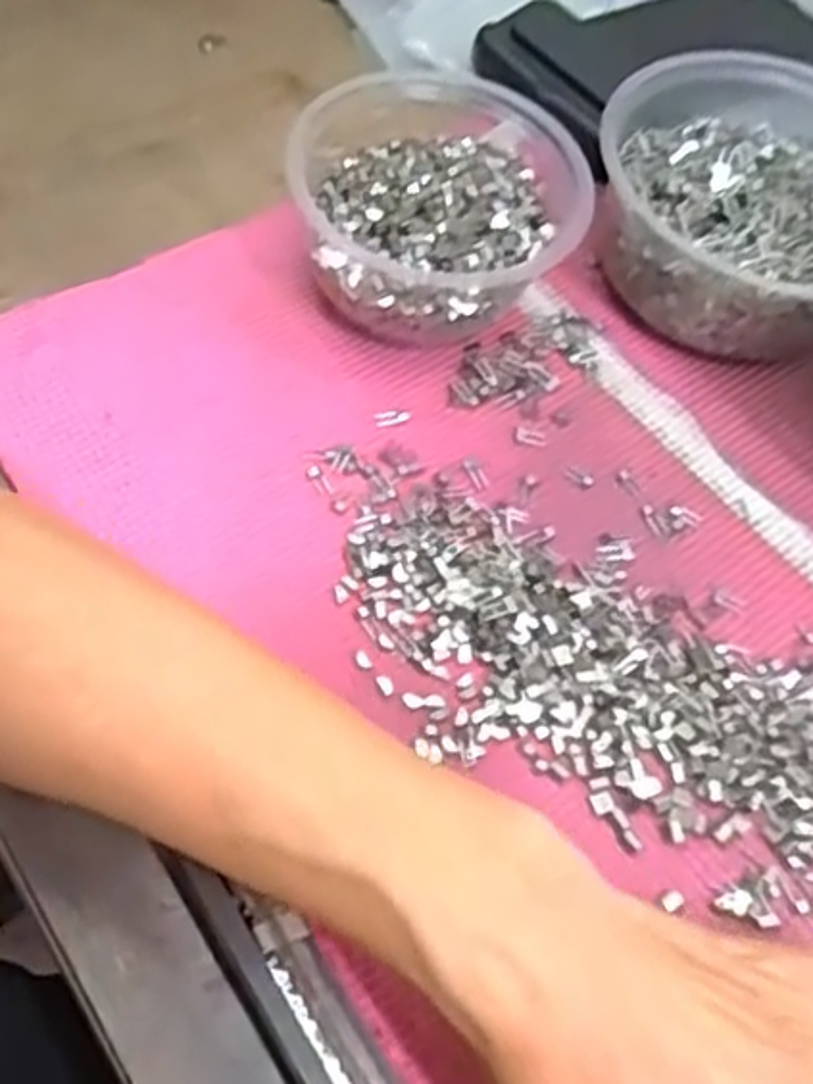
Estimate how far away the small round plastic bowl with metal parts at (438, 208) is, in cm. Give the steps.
Edge pixels: (286, 182), (594, 182)
Physical size ≈ 12.5 cm
Size in the image = 594 - 286 = 308 px
Focal length ≈ 1110 px
Distance = focal length * physical size / size in the image = 1110 * 12.5 / 308 = 45.0 cm
